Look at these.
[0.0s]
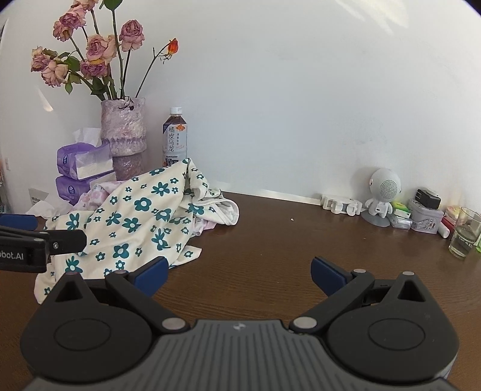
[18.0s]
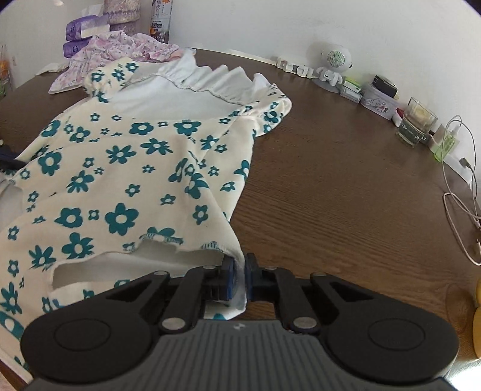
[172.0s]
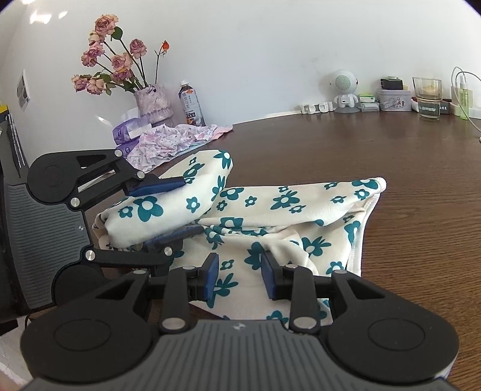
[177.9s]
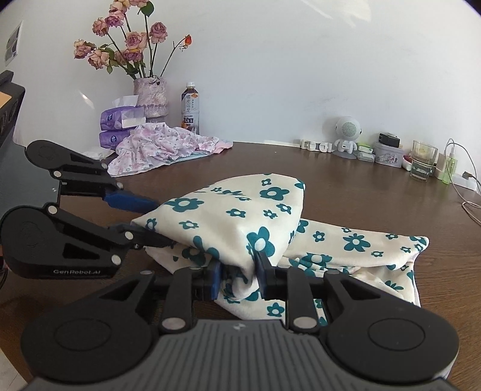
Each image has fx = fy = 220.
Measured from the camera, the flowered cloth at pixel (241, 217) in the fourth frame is 14.9 cm away.
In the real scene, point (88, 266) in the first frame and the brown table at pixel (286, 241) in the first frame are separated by 32.6 cm, point to point.
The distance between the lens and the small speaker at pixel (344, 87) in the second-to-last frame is 53.9 cm.
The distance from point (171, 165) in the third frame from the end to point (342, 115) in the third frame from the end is 39.1 cm.
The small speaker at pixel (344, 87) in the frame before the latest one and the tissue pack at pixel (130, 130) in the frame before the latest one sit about 68.3 cm from each other.
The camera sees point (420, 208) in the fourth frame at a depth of 33.2 cm.
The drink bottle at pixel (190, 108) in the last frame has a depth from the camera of 69.5 cm.
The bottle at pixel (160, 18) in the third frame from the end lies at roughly 46.6 cm from the camera.
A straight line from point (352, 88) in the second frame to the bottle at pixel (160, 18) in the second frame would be 59.3 cm long.
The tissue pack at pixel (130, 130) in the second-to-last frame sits 64.9 cm from the camera.
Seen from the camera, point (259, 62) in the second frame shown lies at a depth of 55.0 cm.
